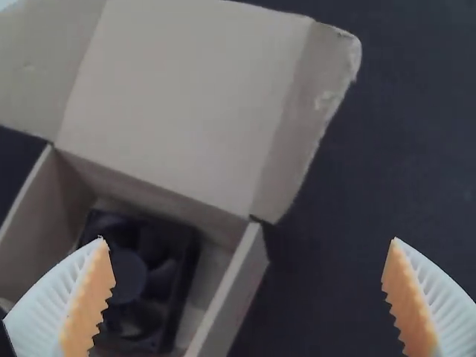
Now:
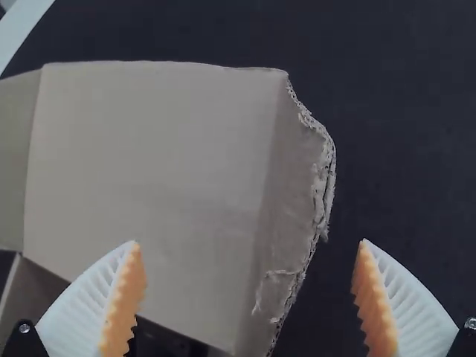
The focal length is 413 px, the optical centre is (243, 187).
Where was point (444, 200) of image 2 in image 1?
[405, 154]
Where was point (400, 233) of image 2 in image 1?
[367, 173]
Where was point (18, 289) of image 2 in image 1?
[37, 181]
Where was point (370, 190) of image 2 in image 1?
[344, 138]
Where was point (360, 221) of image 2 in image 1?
[334, 160]
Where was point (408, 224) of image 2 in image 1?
[374, 168]
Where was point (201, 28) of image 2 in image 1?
out of view
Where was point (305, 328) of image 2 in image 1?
[284, 239]
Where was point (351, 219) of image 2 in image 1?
[327, 158]
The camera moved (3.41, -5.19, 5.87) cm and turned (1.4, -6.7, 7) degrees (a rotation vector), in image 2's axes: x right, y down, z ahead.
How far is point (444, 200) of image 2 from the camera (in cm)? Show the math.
In image 1: (405, 154)
Lens distortion: too large to triangulate
Depth ≈ 27.0 cm
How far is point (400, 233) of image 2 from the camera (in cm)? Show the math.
In image 1: (367, 173)
Lens distortion: too large to triangulate
Depth ≈ 27.0 cm
